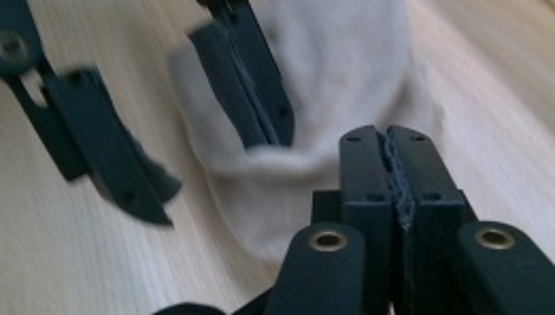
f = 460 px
Compute the depth of pixel <377, 226> in camera coordinates.
a) 41 millimeters b) 68 millimeters
b)
What's the z-distance of pixel <394, 230> from the camera?
a) 569 millimeters b) 283 millimeters c) 141 millimeters d) 70 millimeters
d)
Pixel <500, 50> or pixel <366, 235>, which one's closer?
a) pixel <500, 50> b) pixel <366, 235>
b)
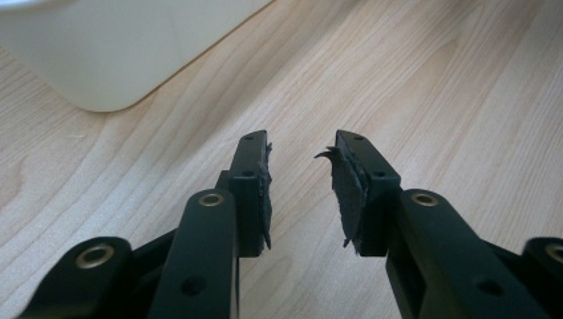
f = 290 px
Compute the depth of pixel <44, 101> in camera coordinates.
a) 420 millimeters b) 92 millimeters c) 153 millimeters d) 254 millimeters
c)
What's the z-distance of pixel <243, 189> from the camera?
a) 80 millimeters b) 24 millimeters c) 147 millimeters d) 43 millimeters
a)
Pixel <23, 77> or pixel <179, 237>, which one's closer?
a) pixel <179, 237> b) pixel <23, 77>
a)
